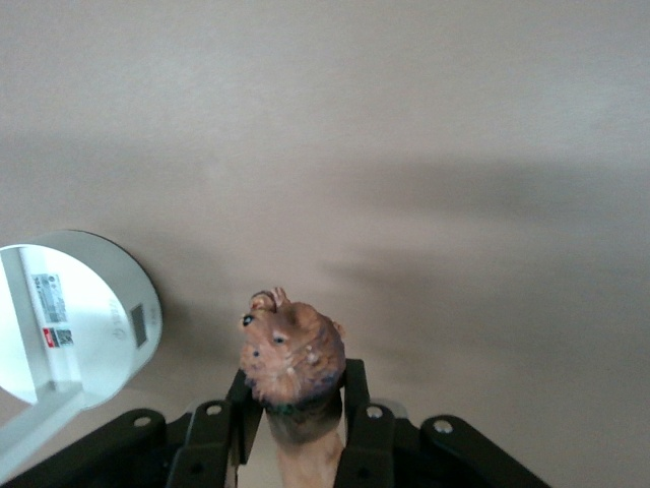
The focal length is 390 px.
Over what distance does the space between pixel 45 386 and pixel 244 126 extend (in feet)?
0.720

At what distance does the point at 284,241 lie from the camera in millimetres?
254

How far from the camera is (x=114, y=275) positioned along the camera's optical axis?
0.242 meters

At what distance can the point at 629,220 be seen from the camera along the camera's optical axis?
9.12 inches

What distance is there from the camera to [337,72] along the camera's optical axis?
224mm

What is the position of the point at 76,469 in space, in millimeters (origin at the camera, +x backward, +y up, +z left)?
(-92, -52, 60)

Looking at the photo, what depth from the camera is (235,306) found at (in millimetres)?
269

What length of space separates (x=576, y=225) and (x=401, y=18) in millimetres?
158

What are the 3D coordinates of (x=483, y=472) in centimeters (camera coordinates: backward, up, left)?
(-9.2, -5.3, -3.7)

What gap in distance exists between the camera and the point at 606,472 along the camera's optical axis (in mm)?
277

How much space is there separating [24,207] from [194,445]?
0.250 meters

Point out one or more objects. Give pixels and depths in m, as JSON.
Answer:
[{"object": "reddish-brown lion statue", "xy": [293, 355], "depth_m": 0.125}, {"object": "white round dish", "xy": [70, 314], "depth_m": 0.247}]

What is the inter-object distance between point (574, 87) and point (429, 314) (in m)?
0.156

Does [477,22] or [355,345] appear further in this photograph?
[355,345]

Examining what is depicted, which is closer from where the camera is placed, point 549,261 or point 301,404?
point 301,404

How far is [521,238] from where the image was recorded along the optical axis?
0.240m

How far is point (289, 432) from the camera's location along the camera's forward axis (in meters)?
0.139

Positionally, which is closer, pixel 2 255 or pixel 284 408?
pixel 284 408
